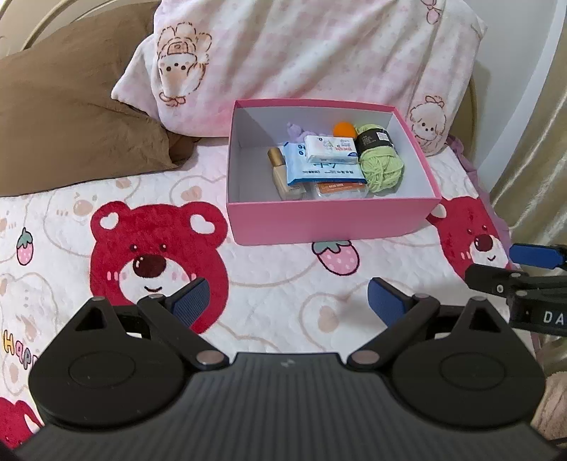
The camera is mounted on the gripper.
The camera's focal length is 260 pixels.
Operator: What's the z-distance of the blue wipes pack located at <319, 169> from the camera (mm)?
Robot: 392 millimeters
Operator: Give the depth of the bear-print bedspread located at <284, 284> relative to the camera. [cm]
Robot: 35.0 centimeters
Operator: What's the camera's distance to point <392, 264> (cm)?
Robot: 37.3 centimeters
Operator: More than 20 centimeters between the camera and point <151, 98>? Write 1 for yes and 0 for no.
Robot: 1
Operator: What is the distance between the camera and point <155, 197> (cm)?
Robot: 39.6 centimeters
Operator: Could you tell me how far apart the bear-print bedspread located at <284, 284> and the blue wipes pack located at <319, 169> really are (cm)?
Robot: 17.5 centimeters
